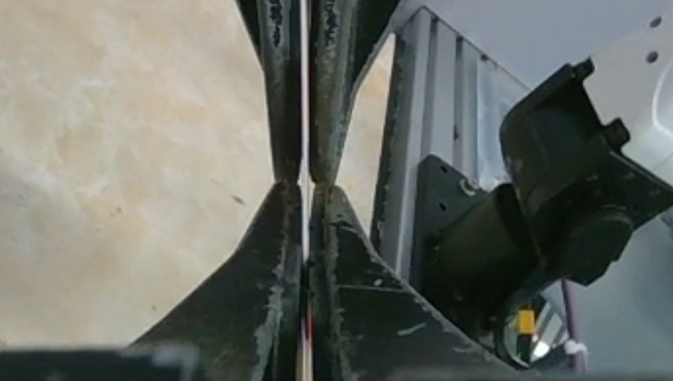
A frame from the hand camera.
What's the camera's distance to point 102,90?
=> 42.9 cm.
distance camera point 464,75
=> 73.1 cm.
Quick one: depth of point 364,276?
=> 10.1 cm.
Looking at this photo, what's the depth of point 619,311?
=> 64.2 cm.
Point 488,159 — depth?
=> 66.0 cm.
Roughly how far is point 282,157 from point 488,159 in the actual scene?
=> 50.6 cm.
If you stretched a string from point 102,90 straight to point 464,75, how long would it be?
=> 38.4 cm.
